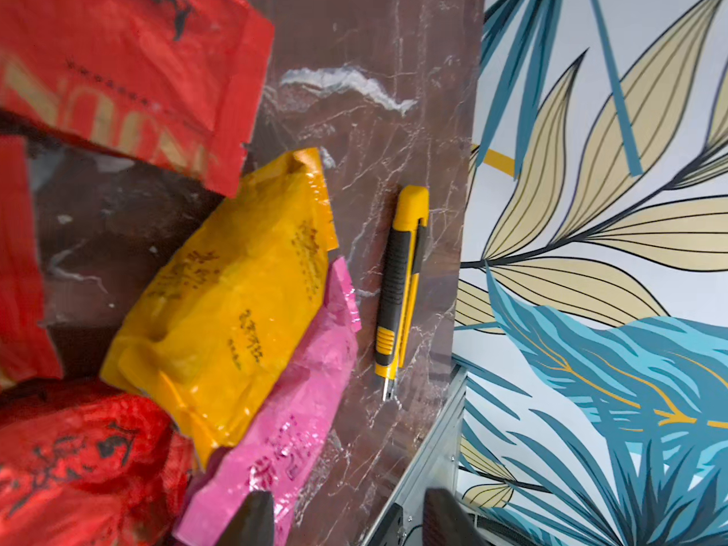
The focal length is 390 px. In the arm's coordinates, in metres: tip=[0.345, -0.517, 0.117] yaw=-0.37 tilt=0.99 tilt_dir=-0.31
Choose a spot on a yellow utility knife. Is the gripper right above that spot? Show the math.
Yellow utility knife: pixel (408, 237)
Spot straight below the gripper: (209, 420)
Gap right in the picture ≈ 0.182 m
Gap up in the picture ≈ 0.005 m
Picture right, in the arm's axes = (cos(yaw), sin(yaw)) = (cos(-0.37), sin(-0.37)) = (0.932, -0.362)
Picture up, in the arm's axes = (-sin(yaw), cos(yaw)) = (0.362, 0.932)
Move = gap right × picture right + gap up × picture up = 0.182 × (0.932, -0.362) + 0.005 × (0.362, 0.932) = (0.171, -0.061) m
Target = tip + move = (0.345, -0.517) + (0.171, -0.061) = (0.516, -0.578) m
Length of the move = √(0.171² + (-0.061)²) = 0.182 m
Lined up (within 0.02 m)? 0.182 ≥ 0.02, so no
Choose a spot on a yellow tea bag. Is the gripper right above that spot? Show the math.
Yellow tea bag: pixel (209, 335)
Spot straight below the gripper: (209, 420)
Gap right in the picture ≈ 0.005 m
Gap up in the picture ≈ 0.027 m
Picture right, in the arm's axes = (cos(yaw), sin(yaw)) = (cos(-0.37), sin(-0.37)) = (0.932, -0.362)
Picture up, in the arm's axes = (-sin(yaw), cos(yaw)) = (0.362, 0.932)
Move = gap right × picture right + gap up × picture up = 0.005 × (0.932, -0.362) + 0.027 × (0.362, 0.932) = (0.014, 0.023) m
Target = tip + move = (0.345, -0.517) + (0.014, 0.023) = (0.359, -0.494) m
Length of the move = √(0.014² + 0.023²) = 0.027 m
Lined up (within 0.02 m)? 0.027 ≥ 0.02, so no
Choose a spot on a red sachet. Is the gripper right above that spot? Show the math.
Red sachet: pixel (98, 39)
Spot straight below the gripper: (209, 420)
Gap right in the picture ≈ -0.003 m
Gap up in the picture ≈ 0.096 m
Picture right, in the arm's axes = (cos(yaw), sin(yaw)) = (cos(-0.37), sin(-0.37)) = (0.932, -0.362)
Picture up, in the arm's axes = (-sin(yaw), cos(yaw)) = (0.362, 0.932)
Move = gap right × picture right + gap up × picture up = -0.003 × (0.932, -0.362) + 0.096 × (0.362, 0.932) = (0.032, 0.091) m
Target = tip + move = (0.345, -0.517) + (0.032, 0.091) = (0.377, -0.426) m
Length of the move = √(0.032² + 0.091²) = 0.096 m
Lined up (within 0.02 m)? 0.096 ≥ 0.02, so no
